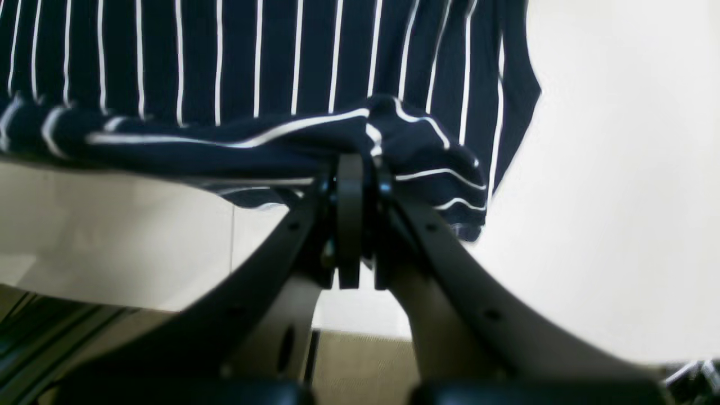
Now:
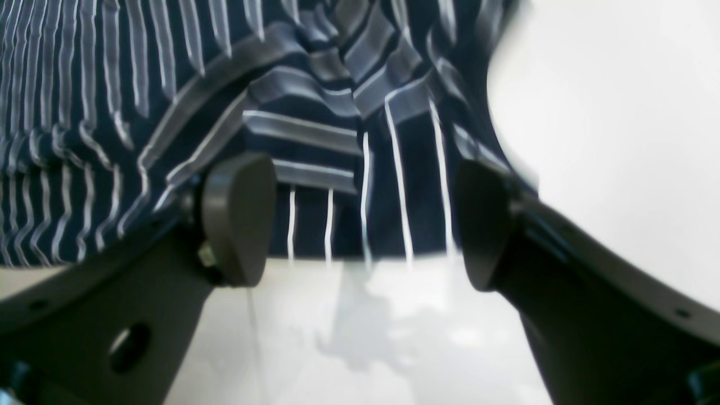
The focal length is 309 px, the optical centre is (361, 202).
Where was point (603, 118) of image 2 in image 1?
[588, 36]
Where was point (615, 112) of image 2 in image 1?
[598, 33]
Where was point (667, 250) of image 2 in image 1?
[588, 155]
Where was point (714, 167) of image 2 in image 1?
[640, 100]
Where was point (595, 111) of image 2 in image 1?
[585, 28]
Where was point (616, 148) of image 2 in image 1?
[587, 65]
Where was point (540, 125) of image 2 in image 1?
[542, 26]
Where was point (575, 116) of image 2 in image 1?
[570, 27]
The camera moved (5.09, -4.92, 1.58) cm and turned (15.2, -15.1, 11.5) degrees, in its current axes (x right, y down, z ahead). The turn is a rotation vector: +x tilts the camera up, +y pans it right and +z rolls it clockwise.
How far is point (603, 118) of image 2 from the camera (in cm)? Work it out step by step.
Match in image 1: (588, 36)
Lens distortion: small
Without the rotation = (588, 36) rotated by (-15.2, 15.1, -11.5) degrees = (662, 52)
Shift in y = 52 - 118 = -66 px
Pixels from centre = 52 - 202 = -150 px
Depth = (focal length * move down - pixels from centre * move ahead) / shift = (309 * (-4.92) - (-150) * 1.58) / (-66) = (-1520.28 - (-237)) / (-66) = -1283.28 / (-66) = 19.4 cm
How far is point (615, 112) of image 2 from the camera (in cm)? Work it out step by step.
Match in image 1: (598, 33)
Lens distortion: small
Without the rotation = (598, 33) rotated by (-15.2, 15.1, -11.5) degrees = (673, 45)
Shift in y = 45 - 112 = -67 px
Pixels from centre = 45 - 202 = -157 px
Depth = (focal length * move down - pixels from centre * move ahead) / shift = (309 * (-4.92) - (-157) * 1.58) / (-67) = (-1520.28 - (-248.06)) / (-67) = -1272.22 / (-67) = 19.0 cm
